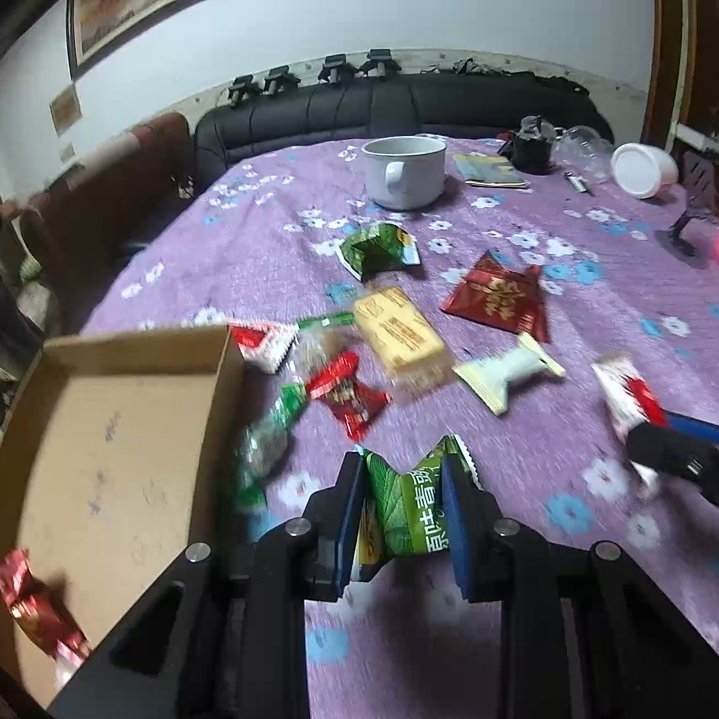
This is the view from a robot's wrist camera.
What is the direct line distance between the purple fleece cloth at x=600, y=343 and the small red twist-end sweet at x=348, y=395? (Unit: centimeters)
Approximately 16.5 cm
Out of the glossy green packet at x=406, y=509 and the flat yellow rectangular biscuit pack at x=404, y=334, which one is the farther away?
The flat yellow rectangular biscuit pack
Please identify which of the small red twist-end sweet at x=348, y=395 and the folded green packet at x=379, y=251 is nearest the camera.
The small red twist-end sweet
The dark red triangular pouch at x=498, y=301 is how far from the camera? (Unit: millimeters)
Approximately 200 mm
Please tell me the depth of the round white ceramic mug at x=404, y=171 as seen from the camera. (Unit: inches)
Approximately 10.5 in
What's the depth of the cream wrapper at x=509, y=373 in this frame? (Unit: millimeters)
Approximately 170 mm
